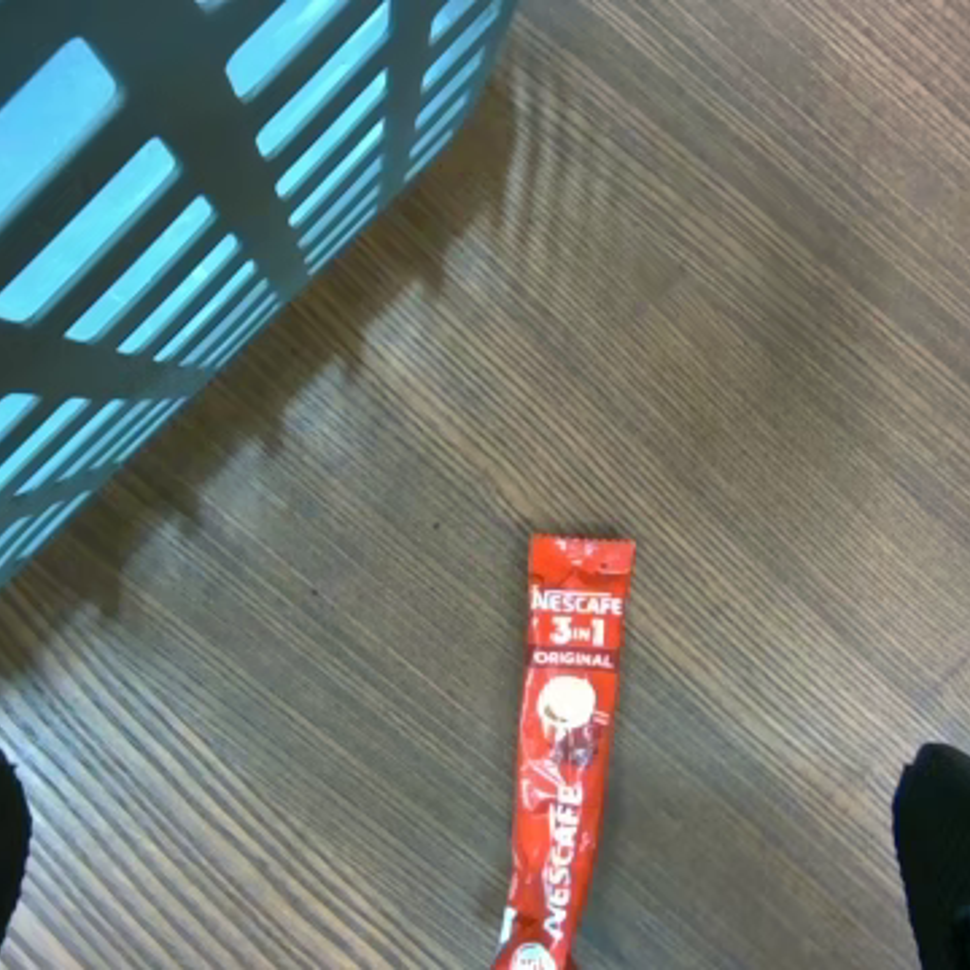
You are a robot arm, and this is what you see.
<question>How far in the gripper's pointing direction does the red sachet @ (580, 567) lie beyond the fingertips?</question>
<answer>0.174 m.</answer>
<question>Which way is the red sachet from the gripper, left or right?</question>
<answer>Right.</answer>
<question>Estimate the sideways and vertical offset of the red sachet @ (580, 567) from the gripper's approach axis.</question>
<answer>Right 0.037 m, down 0.077 m.</answer>
